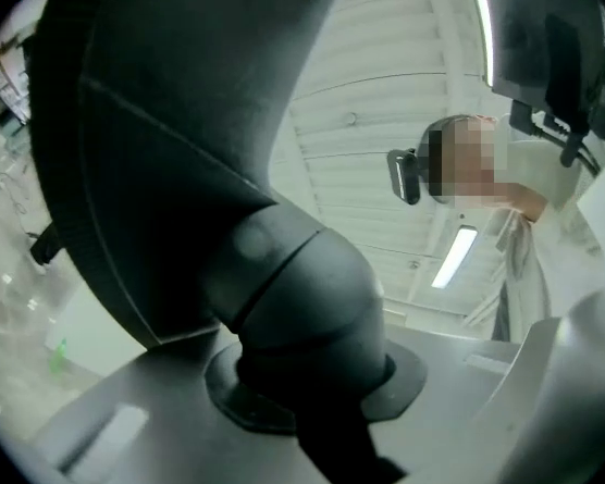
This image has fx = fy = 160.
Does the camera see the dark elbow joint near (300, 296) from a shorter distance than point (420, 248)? Yep
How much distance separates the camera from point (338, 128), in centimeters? ~159.5 centimeters
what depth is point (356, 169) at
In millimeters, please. ~1850 millimeters
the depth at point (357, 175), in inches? ~74.9 inches
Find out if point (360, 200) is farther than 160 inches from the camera Nope
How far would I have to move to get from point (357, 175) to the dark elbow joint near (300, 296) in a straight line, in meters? ~2.124 meters
